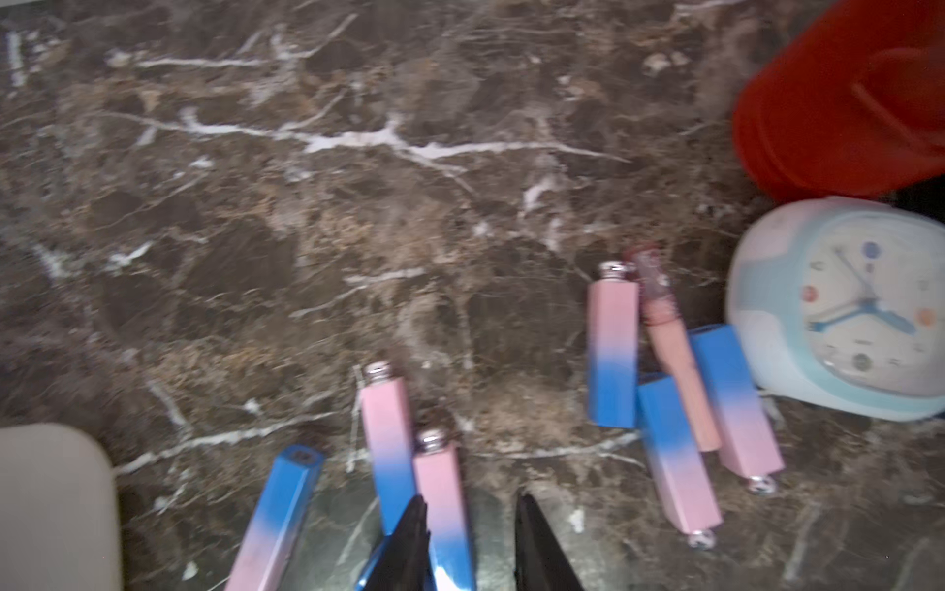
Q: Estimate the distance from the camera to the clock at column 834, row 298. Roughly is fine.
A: 6 inches
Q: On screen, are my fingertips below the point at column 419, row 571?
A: no
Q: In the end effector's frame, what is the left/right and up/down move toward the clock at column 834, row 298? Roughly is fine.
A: 7 inches right, 1 inch up
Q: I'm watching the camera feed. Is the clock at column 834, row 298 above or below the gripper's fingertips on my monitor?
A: above
